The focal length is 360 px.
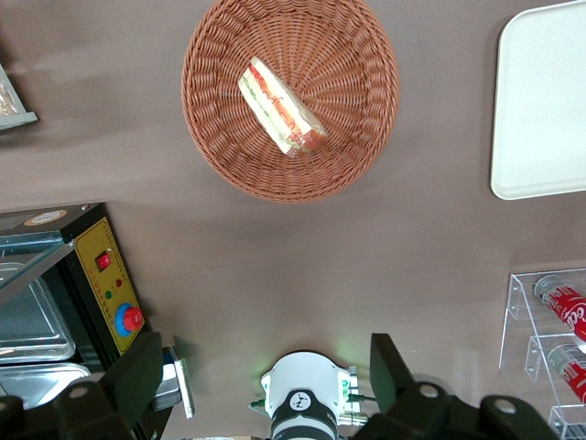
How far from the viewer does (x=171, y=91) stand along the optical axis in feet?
1.751

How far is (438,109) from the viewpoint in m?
0.523

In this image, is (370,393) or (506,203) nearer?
(506,203)

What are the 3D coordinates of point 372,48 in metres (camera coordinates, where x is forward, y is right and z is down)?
(0.457, 0.099, -0.228)

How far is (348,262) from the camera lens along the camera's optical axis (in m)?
0.640

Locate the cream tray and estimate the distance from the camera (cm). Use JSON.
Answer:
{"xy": [544, 101], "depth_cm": 51.0}

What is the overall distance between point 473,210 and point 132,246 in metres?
0.602

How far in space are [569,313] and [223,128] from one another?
603 millimetres

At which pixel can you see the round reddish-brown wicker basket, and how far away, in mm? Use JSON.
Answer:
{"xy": [221, 155], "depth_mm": 529}

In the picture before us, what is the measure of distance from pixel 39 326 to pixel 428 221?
0.701 m

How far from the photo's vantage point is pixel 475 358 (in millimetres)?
716

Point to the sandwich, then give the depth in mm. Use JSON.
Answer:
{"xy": [280, 108], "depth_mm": 441}

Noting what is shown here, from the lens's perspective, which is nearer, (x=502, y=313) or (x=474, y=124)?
(x=474, y=124)

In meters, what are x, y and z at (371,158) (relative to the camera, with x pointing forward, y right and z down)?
(0.502, 0.107, -0.094)

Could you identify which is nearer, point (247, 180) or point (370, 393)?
point (247, 180)

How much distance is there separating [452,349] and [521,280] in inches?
7.57

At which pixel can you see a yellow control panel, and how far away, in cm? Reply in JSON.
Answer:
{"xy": [104, 275], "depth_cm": 59.9}

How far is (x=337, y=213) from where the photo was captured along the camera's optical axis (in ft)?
1.970

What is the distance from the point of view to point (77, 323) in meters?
0.573

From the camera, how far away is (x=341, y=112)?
1.706 feet

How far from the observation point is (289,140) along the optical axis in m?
0.429
